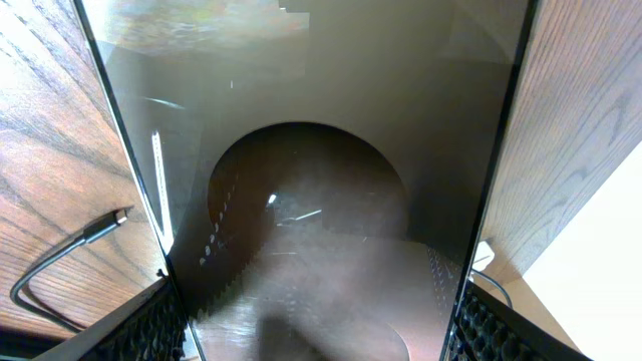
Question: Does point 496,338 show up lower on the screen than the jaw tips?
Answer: Yes.

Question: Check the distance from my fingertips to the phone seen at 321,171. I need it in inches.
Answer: Approximately 1.6 inches.

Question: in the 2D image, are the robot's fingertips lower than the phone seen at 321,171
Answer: Yes.

